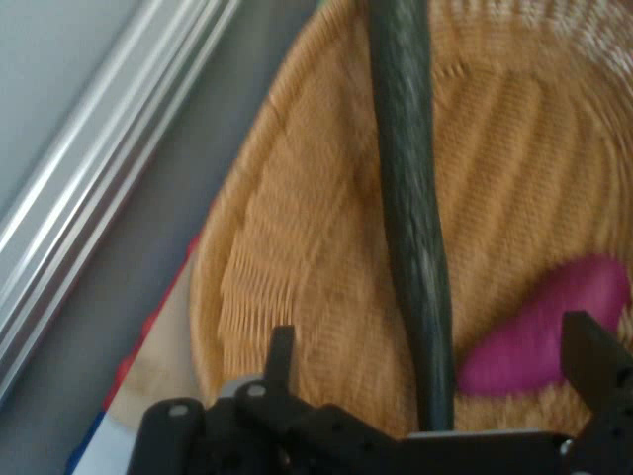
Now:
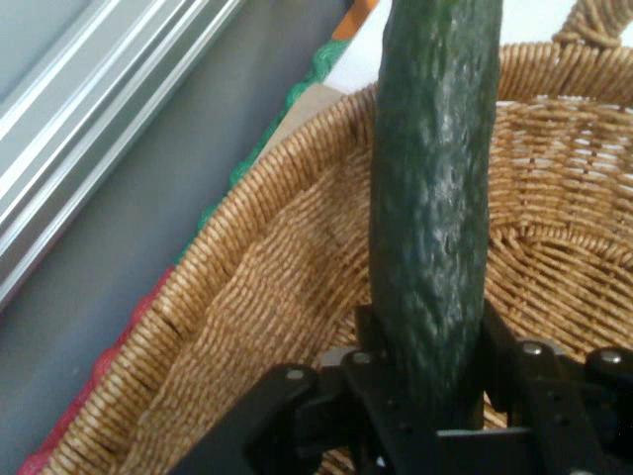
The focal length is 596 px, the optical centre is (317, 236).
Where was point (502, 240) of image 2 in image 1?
[453, 73]
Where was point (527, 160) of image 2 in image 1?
[461, 19]
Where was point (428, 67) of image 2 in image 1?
out of view
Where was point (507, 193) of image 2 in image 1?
[452, 42]
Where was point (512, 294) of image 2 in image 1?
[461, 102]
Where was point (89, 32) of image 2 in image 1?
out of view
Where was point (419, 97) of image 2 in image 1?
out of view
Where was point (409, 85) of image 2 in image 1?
out of view
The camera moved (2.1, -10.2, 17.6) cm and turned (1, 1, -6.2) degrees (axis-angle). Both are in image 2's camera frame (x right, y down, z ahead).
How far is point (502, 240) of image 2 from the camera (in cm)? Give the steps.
In image 1: (453, 73)
Lens distortion: small
With the camera's turn undone = (453, 73) rotated by (-1, -1, 6.2) degrees = (458, 100)
Shift in y = 100 - 240 = -140 px
Pixels from centre = 100 - 236 = -136 px
Depth = (focal length * move down - pixels from centre * move ahead) / shift = (596 * (-10.2) - (-136) * 17.6) / (-140) = (-6079.2 - (-2393.6)) / (-140) = -3685.6 / (-140) = 26.3 cm
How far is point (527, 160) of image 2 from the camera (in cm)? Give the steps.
In image 1: (461, 19)
Lens distortion: small
With the camera's turn undone = (461, 19) rotated by (-1, -1, 6.2) degrees = (471, 48)
Shift in y = 48 - 160 = -112 px
Pixels from centre = 48 - 236 = -188 px
Depth = (focal length * move down - pixels from centre * move ahead) / shift = (596 * (-10.2) - (-188) * 17.6) / (-112) = (-6079.2 - (-3308.8)) / (-112) = -2770.4 / (-112) = 24.7 cm
